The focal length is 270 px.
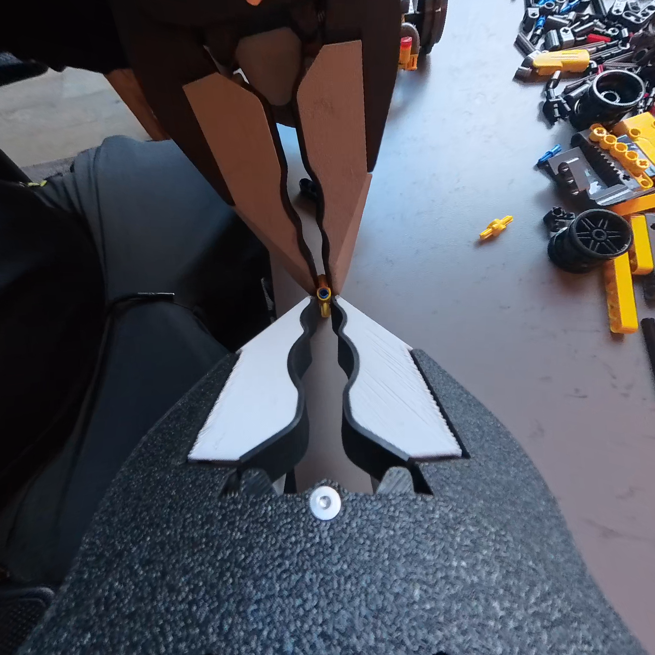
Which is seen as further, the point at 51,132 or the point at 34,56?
the point at 51,132

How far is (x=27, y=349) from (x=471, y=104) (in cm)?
39.7

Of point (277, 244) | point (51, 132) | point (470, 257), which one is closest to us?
point (277, 244)

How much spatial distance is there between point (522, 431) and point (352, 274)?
0.426ft

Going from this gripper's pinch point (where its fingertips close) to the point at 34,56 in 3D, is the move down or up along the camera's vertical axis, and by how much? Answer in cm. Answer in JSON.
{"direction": "up", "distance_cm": 21.7}

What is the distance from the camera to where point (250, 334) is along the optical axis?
0.423m

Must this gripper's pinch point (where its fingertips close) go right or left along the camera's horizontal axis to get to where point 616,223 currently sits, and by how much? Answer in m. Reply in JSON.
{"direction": "right", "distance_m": 0.162}

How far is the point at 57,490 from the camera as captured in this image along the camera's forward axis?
0.234 meters

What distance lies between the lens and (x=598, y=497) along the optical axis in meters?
0.137

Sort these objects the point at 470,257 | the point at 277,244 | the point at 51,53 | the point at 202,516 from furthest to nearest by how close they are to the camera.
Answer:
the point at 51,53, the point at 470,257, the point at 277,244, the point at 202,516

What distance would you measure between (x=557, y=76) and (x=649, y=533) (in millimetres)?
286

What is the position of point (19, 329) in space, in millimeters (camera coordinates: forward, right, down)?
(220, -246, 2)

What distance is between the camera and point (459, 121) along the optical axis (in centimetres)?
20.2

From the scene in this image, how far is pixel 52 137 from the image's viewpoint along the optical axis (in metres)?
1.164

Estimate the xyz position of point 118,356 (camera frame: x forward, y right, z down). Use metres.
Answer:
(0.269, -0.205, 0.028)

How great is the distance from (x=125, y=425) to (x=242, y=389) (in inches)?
9.55

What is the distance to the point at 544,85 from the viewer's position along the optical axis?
204 mm

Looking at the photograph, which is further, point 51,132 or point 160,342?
point 51,132

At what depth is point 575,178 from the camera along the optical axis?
16.9 centimetres

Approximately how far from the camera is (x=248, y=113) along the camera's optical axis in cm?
10.1

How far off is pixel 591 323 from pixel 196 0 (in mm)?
228

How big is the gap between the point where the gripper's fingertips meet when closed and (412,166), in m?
0.125

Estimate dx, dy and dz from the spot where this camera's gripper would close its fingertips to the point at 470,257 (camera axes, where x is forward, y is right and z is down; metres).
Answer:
(0.022, 0.091, -0.031)

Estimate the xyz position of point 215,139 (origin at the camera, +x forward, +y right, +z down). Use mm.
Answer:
(104, -42, -71)

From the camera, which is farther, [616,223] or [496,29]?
[496,29]

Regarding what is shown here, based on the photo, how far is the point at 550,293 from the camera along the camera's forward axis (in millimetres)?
165

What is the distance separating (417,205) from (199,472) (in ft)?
0.634
